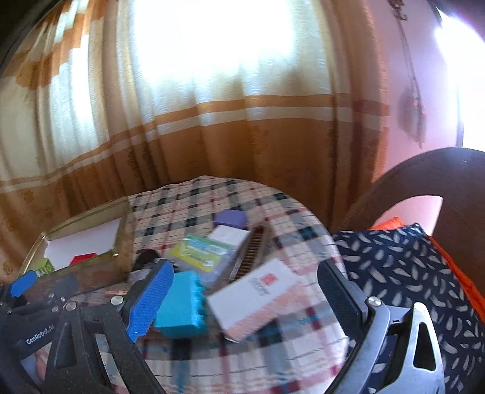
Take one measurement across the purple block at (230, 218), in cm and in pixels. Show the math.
Physical span ≈ 4.9 cm
Edges: (214, 217), (247, 220)
Apparent span = √((247 - 214)² + (220 - 217)²) = 33 px
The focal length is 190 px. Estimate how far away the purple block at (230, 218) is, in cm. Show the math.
Depth = focal length × physical span / apparent span = 190 × 4.9 / 33 = 28.2 cm
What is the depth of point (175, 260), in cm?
20.3
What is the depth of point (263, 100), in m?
0.405
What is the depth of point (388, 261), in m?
0.233
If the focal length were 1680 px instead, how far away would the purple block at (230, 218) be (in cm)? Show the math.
Depth = focal length × physical span / apparent span = 1680 × 4.9 / 33 = 249.5 cm
